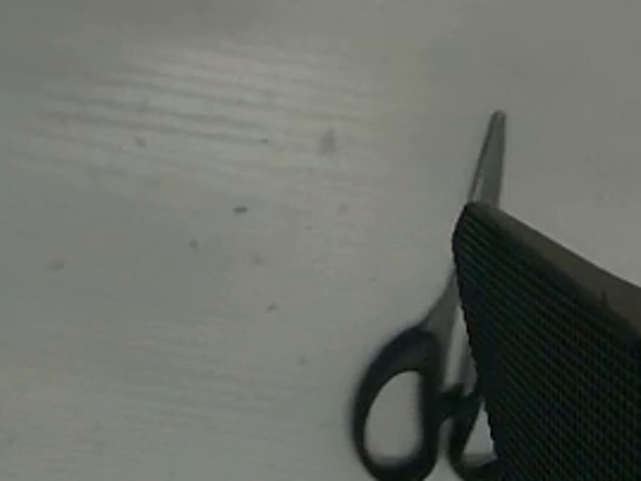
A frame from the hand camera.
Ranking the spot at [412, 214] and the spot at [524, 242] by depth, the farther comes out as the spot at [412, 214].
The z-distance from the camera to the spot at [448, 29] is 24.3 centimeters.
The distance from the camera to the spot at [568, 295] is 11.4 centimeters.
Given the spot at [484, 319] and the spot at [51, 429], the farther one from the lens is the spot at [51, 429].
